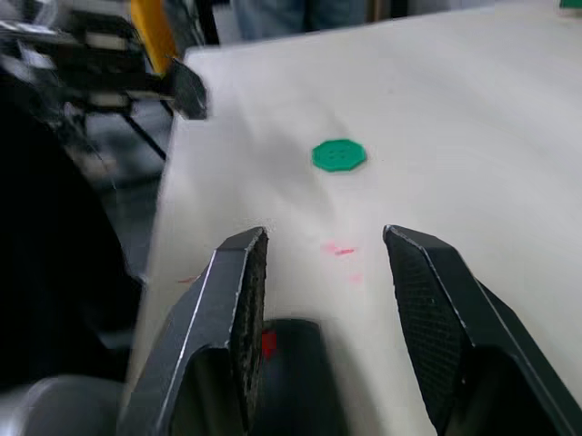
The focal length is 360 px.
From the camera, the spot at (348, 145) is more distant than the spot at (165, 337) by 0.264 meters.
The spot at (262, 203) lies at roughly 0.281 meters from the camera.
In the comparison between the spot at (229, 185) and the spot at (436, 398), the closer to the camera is the spot at (436, 398).
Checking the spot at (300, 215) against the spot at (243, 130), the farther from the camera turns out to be the spot at (243, 130).
